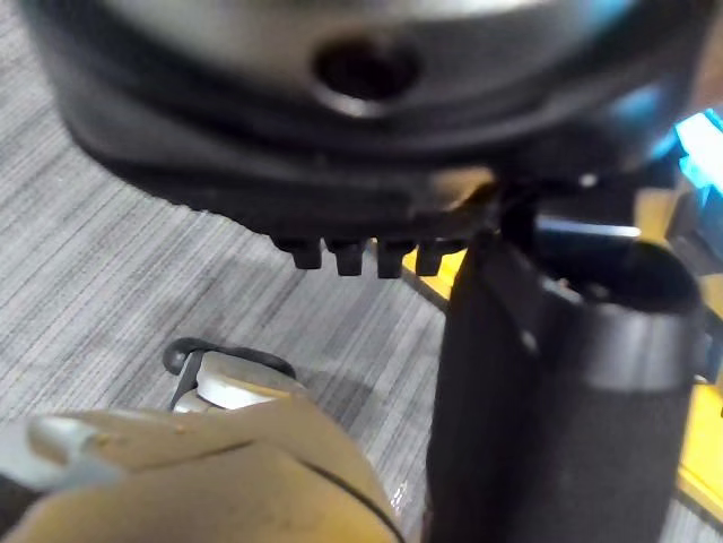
camera range to the point at (216, 244) (cm) = 56
depth diff the point at (418, 423) - the point at (146, 513) (cm) = 52
the point at (17, 397) depth value (cm) = 47
